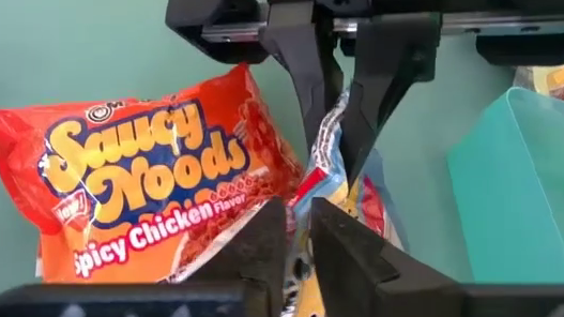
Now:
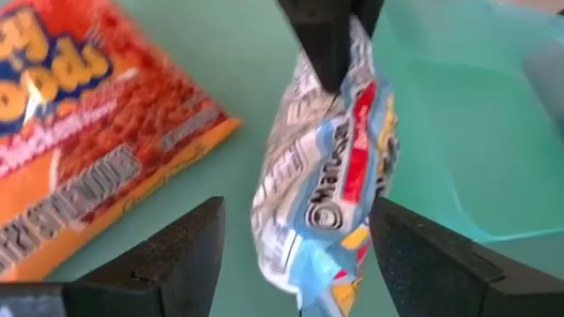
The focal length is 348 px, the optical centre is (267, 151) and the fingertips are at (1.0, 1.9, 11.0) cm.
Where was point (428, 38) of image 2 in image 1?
[556, 151]
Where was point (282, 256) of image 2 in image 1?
out of view
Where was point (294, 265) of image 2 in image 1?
out of view
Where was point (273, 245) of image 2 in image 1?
out of view
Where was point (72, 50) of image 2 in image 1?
[220, 143]
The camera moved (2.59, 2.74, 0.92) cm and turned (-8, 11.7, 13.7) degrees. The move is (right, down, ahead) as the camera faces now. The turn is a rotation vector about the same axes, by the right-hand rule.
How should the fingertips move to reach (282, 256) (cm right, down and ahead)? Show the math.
In image 1: out of view, so can't triangulate
Depth by eye ≈ 12.3 cm
Right of the camera = (x - centre x) * depth / focal length = (282 - 267) * 12.3 / 348 = 0.5 cm
Down from the camera = (y - centre y) * depth / focal length = (256 - 151) * 12.3 / 348 = 3.7 cm
From the fingertips = (right, down, depth) - fingertips = (0.5, 3.7, 12.3) - (1.0, 1.9, 11.0) = (-0.5, 1.8, 1.3) cm
Would closing now pinch that exact spot? no
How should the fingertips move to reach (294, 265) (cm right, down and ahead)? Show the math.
In image 1: out of view, so can't triangulate
Depth by eye ≈ 12.1 cm
Right of the camera = (x - centre x) * depth / focal length = (294 - 267) * 12.1 / 348 = 0.9 cm
Down from the camera = (y - centre y) * depth / focal length = (265 - 151) * 12.1 / 348 = 4.0 cm
From the fingertips = (right, down, depth) - fingertips = (0.9, 4.0, 12.1) - (1.0, 1.9, 11.0) = (-0.1, 2.1, 1.1) cm
Would closing now pinch that exact spot? no
